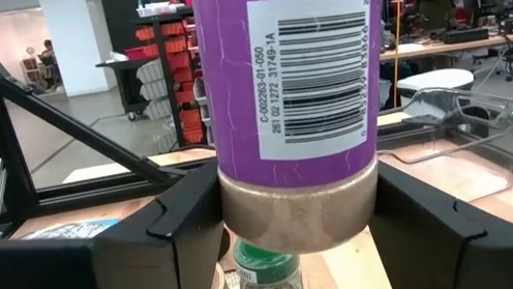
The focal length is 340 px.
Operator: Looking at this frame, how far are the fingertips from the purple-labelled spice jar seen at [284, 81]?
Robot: around 46 mm
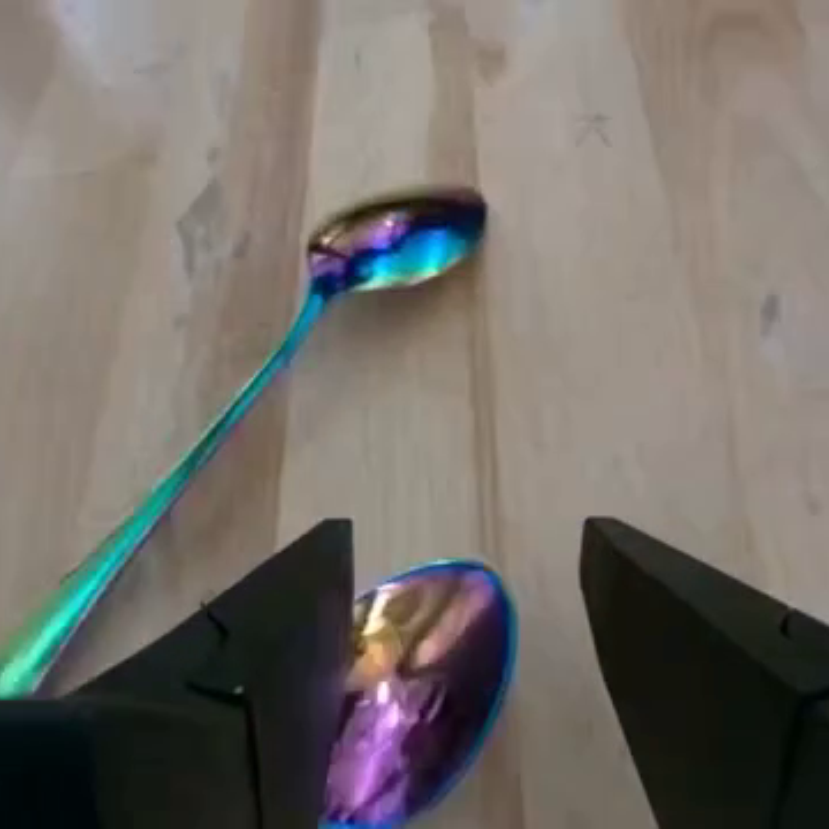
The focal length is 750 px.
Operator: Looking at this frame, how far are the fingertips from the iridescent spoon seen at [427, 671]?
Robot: around 24 mm
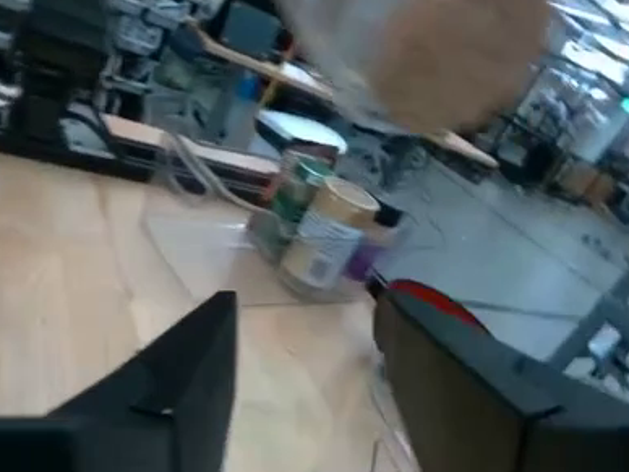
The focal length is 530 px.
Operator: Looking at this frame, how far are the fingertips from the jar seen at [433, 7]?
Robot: around 62 mm
